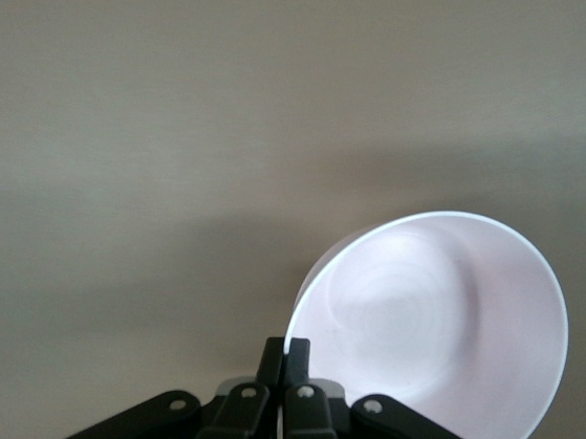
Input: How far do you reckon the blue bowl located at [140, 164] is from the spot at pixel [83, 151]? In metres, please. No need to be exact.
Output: Not in this picture
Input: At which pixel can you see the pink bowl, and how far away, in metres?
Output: [440, 329], 0.20 m
